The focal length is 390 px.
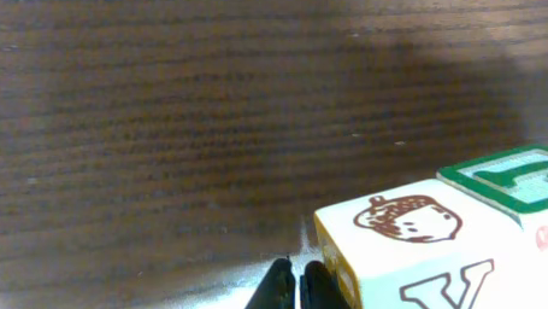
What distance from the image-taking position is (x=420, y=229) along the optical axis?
0.077 m

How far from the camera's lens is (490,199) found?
0.079 m

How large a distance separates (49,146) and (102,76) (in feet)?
0.065

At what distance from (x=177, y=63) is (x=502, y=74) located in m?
0.092

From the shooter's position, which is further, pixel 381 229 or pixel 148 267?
pixel 148 267

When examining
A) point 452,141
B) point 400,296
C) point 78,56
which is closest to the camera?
point 400,296

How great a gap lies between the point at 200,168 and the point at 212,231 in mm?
17

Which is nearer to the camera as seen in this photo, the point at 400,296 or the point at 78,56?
the point at 400,296

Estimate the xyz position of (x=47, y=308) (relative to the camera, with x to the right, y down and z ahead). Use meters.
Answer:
(-0.054, 0.037, 0.098)

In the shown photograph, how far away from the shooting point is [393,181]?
0.110 meters

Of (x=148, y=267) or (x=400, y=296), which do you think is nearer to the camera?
(x=400, y=296)

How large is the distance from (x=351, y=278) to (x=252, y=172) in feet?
0.132

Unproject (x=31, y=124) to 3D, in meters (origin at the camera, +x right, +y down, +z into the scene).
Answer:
(-0.054, -0.007, 0.090)

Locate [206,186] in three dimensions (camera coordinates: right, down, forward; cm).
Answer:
(-1.7, 0.8, 10.0)

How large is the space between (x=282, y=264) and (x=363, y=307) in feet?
0.081

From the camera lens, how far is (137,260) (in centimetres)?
10.0

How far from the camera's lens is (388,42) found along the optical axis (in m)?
0.102

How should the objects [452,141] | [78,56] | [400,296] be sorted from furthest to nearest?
[452,141] → [78,56] → [400,296]

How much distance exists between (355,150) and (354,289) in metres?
0.044

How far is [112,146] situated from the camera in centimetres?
9.4

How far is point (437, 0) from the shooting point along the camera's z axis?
0.102 meters

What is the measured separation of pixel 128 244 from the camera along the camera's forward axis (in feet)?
0.325

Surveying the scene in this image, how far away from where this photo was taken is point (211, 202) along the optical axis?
0.101 metres
